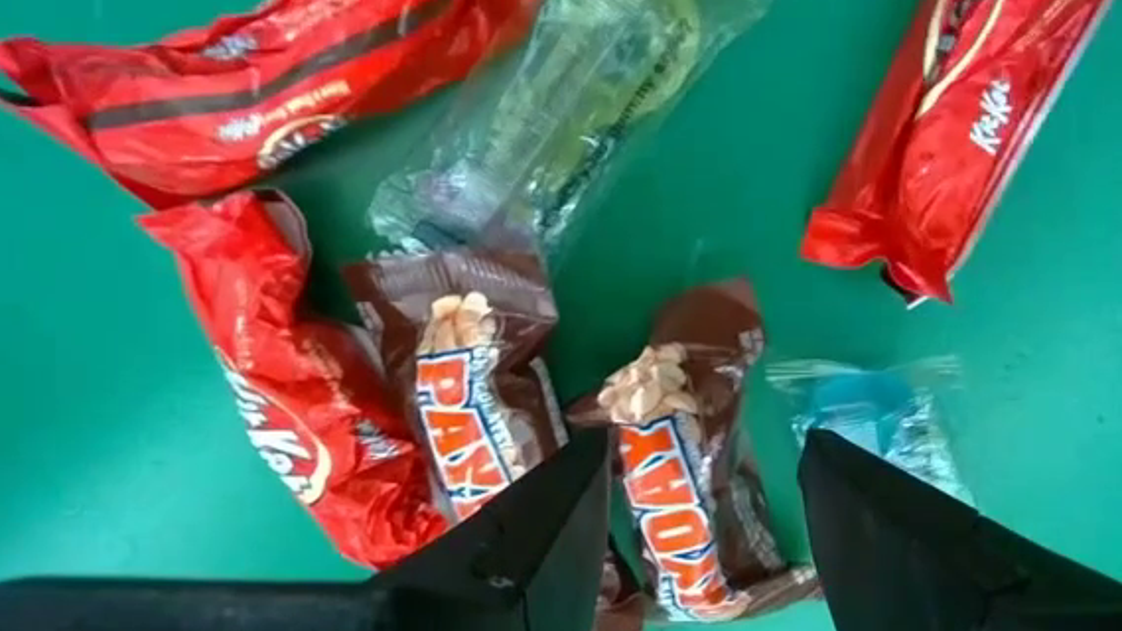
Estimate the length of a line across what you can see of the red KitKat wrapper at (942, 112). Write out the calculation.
Actual size ≈ 2.8 cm
Edge pixels: (886, 82), (1021, 155)
Size in pixels = sqrt((1021 - 886)^2 + (155 - 82)^2) = 153 px
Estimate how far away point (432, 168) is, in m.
0.117
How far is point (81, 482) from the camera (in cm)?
15.2
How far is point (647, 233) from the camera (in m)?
0.132
